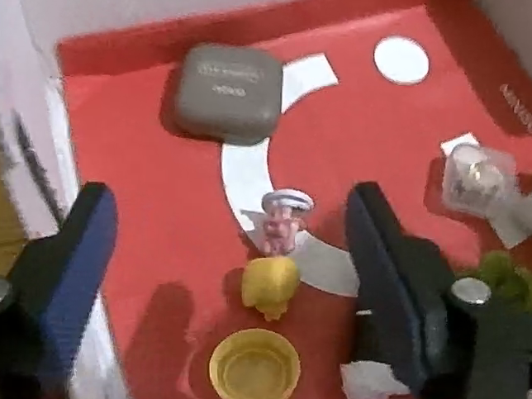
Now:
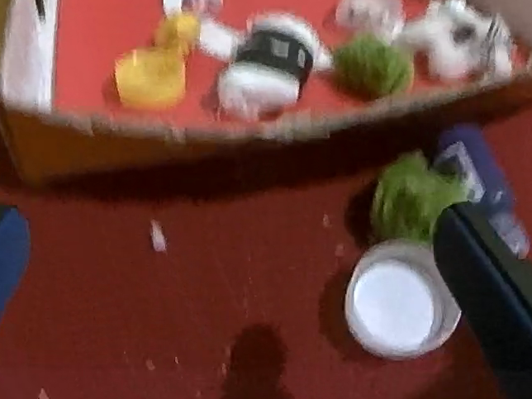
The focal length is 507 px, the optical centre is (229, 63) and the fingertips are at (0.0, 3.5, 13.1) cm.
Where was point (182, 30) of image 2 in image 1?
[279, 283]
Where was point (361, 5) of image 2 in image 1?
[469, 175]
